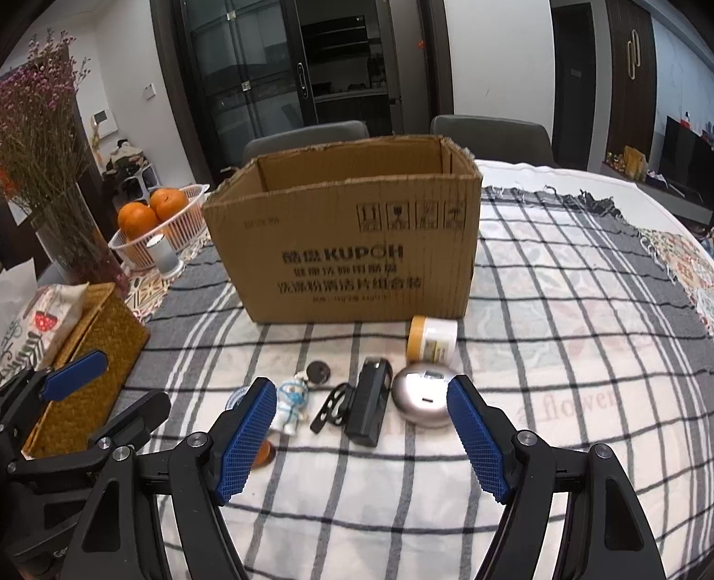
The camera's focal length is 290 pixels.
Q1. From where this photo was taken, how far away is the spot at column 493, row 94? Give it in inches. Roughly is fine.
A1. 43 inches

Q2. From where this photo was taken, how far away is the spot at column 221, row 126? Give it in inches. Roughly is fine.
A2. 56 inches

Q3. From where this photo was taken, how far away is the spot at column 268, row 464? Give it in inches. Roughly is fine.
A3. 8 inches

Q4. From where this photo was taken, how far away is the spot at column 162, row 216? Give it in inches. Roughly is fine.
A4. 18 inches

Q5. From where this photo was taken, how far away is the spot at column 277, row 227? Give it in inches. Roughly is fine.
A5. 9 inches

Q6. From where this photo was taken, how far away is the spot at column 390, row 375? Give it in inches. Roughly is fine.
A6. 9 inches

